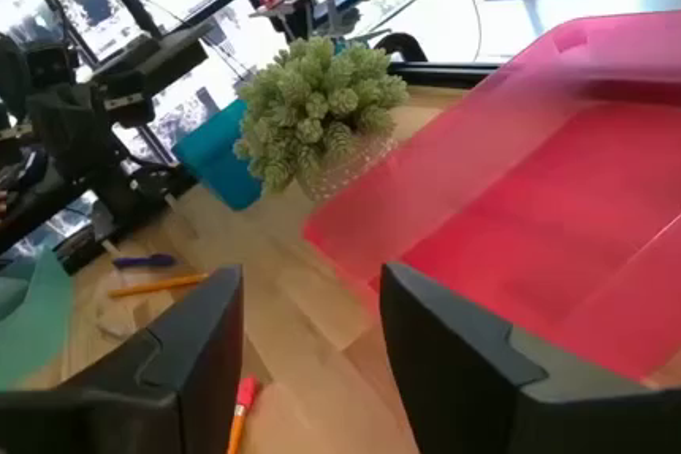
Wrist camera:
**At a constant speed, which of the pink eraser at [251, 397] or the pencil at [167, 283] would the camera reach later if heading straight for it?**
the pencil

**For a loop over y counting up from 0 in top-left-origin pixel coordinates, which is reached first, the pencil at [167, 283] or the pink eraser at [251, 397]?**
the pencil

